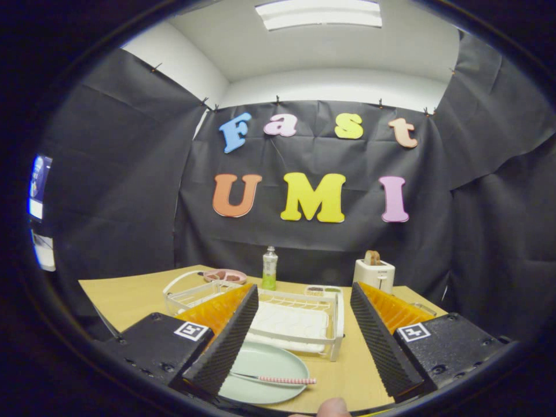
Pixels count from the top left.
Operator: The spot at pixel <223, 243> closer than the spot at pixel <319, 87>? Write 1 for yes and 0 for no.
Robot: 1
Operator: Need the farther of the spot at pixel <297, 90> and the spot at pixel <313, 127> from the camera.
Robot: The spot at pixel <297, 90>.
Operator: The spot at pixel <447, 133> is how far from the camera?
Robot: 705 mm.
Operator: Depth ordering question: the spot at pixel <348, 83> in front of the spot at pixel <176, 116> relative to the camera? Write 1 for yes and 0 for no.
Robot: 0
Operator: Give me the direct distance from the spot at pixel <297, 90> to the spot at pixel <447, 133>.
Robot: 1325 mm.
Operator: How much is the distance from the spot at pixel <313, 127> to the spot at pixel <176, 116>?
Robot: 983 mm.
